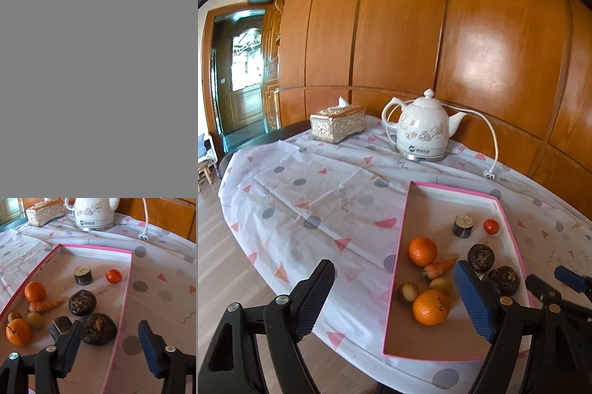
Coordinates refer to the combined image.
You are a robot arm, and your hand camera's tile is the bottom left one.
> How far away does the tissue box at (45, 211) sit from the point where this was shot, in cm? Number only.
49.2
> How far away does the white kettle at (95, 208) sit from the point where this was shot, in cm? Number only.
38.1
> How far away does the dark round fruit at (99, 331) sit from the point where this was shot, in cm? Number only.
16.1
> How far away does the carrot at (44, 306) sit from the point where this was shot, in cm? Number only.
19.6
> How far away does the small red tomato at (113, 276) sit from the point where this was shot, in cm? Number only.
24.4
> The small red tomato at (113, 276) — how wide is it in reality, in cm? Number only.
3.0
